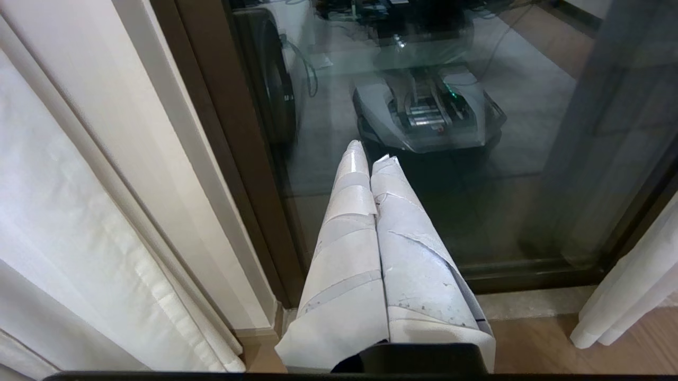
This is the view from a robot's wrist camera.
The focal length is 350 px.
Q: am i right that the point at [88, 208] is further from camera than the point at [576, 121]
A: nope
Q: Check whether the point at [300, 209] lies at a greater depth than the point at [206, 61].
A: yep
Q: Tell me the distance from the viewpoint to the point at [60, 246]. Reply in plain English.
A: The distance between the lens and the point at [60, 246] is 0.503 metres.
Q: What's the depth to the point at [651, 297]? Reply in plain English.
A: The point at [651, 297] lies at roughly 0.734 metres from the camera.
